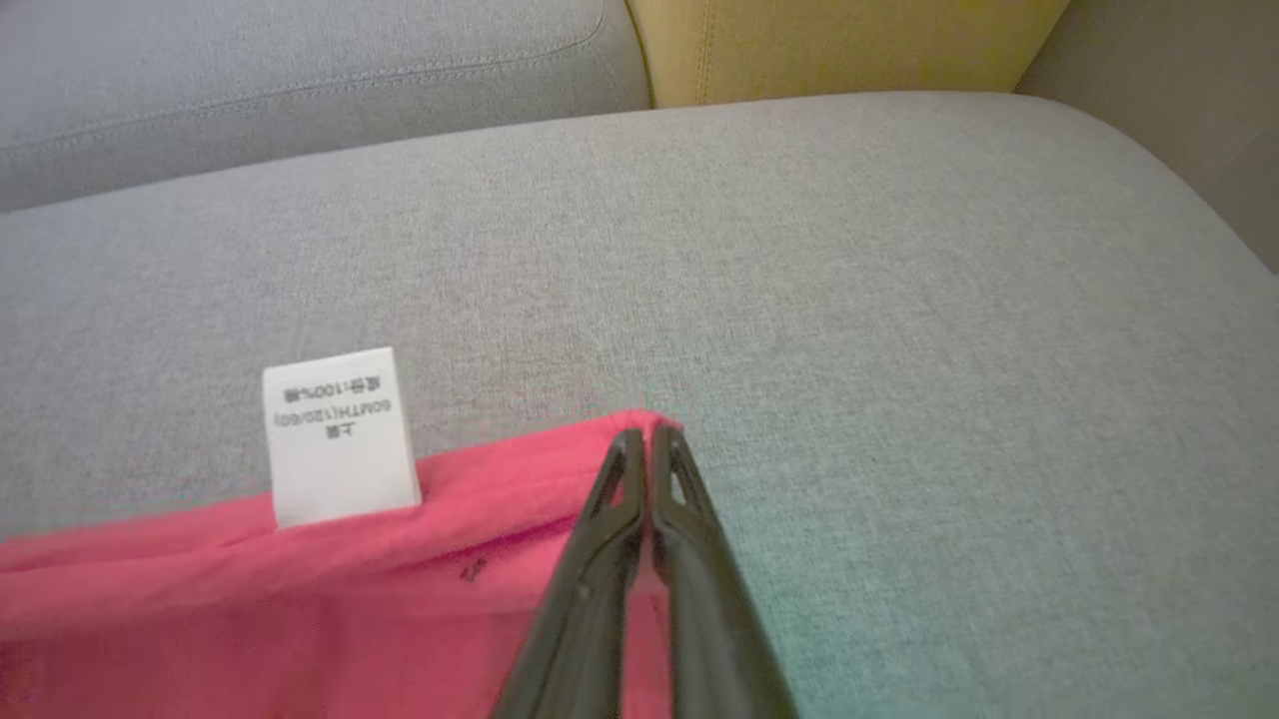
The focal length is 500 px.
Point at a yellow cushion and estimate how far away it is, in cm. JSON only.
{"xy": [734, 51], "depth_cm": 34.4}
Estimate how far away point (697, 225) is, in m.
0.215
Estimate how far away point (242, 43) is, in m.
0.345
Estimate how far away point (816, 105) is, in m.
0.275
